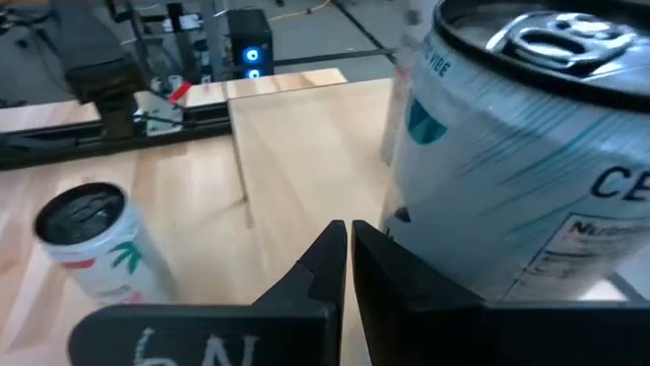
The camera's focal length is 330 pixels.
From this vantage point, how far off is the point at column 50, row 195 in inches? Roughly is fine. Return JSON.
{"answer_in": 17}
If you measured from the camera, how much farther would the point at column 70, row 302 be than the point at column 311, row 250 in inches? Roughly is fine. Return JSON.
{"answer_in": 10}
Tell me if the point at column 371, row 215 is farther away than the point at column 122, row 102. Return JSON.
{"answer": false}
What depth does the camera see the point at column 344, row 116 at in inches? Roughly is fine. Return JSON.
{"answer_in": 13}
The point at column 122, row 102 and the point at column 311, row 250: distance in inches? Roughly is fine. Return JSON.
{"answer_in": 20}
Q: distance between the point at column 371, row 215 and the point at column 70, row 302 in inches? Roughly is fine. Return JSON.
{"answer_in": 13}
